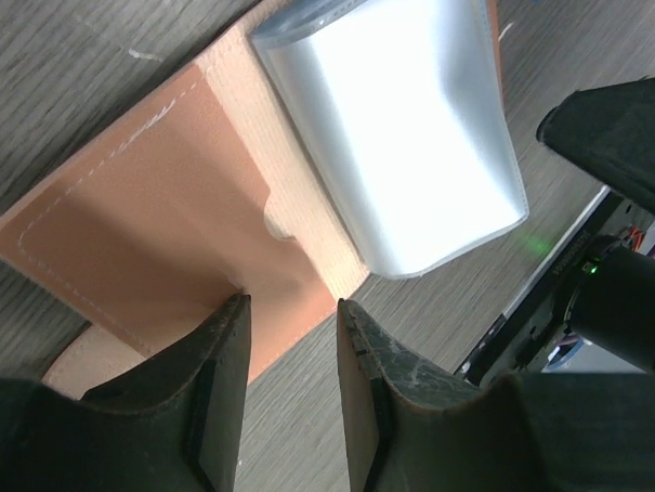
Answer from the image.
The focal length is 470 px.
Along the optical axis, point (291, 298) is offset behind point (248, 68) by 41 mm.
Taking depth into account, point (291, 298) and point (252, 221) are 35 mm apart.
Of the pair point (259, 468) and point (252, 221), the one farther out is point (259, 468).
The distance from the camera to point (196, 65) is 109 mm.
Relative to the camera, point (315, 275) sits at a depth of 161 mm.
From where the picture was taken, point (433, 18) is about 121 mm away.
